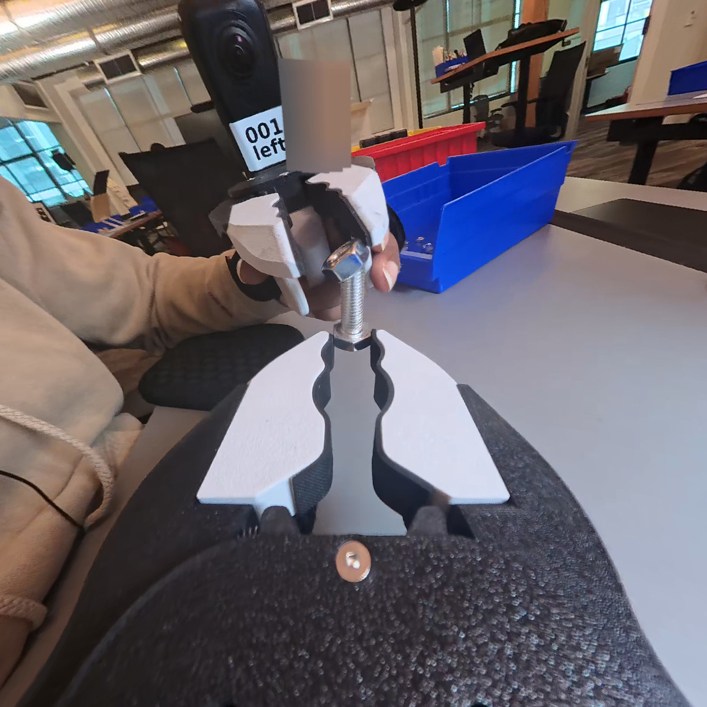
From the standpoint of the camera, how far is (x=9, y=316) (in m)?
0.214

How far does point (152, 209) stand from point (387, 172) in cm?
405.1

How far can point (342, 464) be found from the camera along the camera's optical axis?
20.7 cm

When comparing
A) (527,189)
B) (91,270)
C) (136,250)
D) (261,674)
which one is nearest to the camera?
(261,674)

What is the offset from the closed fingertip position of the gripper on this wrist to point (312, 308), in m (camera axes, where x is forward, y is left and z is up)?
(0.073, 0.029, 0.025)

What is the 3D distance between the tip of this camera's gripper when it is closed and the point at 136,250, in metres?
0.341

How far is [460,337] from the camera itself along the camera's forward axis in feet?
0.945

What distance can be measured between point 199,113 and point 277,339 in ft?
20.204

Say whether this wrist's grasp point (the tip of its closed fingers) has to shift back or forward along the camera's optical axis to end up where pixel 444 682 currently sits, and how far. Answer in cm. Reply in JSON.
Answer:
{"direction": "back", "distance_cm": 10.6}

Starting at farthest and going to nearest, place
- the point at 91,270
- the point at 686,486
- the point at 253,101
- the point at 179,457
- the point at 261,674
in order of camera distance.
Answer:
the point at 91,270 → the point at 253,101 → the point at 686,486 → the point at 179,457 → the point at 261,674

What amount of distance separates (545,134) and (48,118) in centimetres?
751.8

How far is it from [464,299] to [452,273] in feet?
0.130

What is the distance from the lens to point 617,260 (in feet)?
1.092

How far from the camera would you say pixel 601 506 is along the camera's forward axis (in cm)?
15.3

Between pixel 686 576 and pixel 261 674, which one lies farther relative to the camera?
pixel 686 576

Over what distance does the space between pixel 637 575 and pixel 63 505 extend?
327 mm

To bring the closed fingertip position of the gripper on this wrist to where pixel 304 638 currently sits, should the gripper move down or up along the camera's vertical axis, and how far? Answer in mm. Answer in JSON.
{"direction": "down", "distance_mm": 48}

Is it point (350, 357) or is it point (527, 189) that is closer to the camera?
point (350, 357)

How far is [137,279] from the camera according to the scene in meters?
0.333

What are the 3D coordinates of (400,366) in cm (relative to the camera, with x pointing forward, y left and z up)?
(10.3, -1.6, -0.4)

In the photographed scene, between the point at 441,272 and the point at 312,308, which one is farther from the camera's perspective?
the point at 441,272

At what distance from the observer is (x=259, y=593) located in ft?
0.150

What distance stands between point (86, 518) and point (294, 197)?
26.8cm

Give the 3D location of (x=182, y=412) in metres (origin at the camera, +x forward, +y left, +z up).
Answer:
(0.292, 0.168, -0.058)

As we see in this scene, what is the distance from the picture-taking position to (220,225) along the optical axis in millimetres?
146

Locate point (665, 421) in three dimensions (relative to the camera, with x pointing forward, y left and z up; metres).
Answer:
(0.179, -0.189, -0.041)

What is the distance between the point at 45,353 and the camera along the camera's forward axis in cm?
22.7
